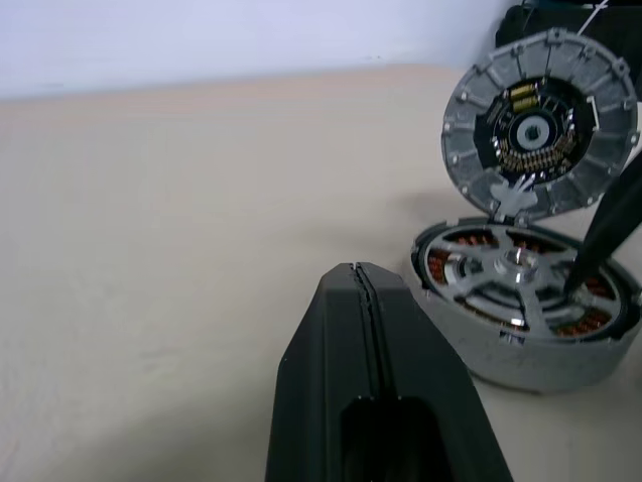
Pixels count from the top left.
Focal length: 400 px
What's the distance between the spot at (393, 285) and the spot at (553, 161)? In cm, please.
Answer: 14.0 cm
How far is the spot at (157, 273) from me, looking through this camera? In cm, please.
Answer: 19.7 cm
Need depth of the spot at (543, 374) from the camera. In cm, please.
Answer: 14.0 cm
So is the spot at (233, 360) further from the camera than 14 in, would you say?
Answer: No
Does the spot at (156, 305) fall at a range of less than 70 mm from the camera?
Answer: No
